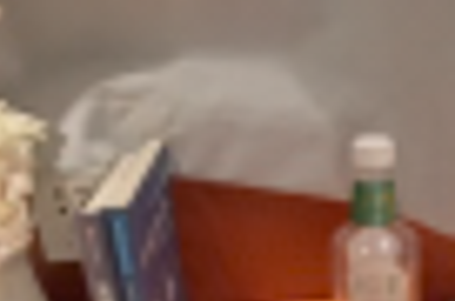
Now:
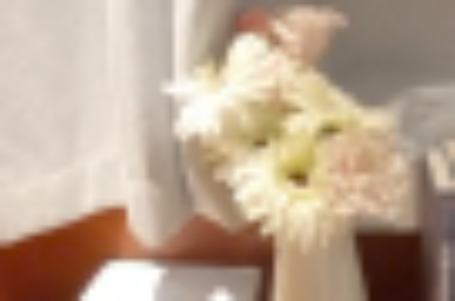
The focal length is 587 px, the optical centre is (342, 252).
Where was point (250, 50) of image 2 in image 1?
out of view
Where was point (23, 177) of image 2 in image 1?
out of view
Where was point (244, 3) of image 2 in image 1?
out of view
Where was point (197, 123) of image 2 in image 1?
out of view
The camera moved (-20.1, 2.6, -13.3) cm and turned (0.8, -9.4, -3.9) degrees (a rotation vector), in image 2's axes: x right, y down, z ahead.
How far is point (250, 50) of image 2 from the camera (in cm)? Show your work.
Match in image 1: out of view, so can't triangulate
Depth by eye ~ 50.6 cm
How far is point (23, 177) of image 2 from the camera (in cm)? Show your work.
Match in image 1: out of view, so can't triangulate
Depth by eye ~ 62.6 cm
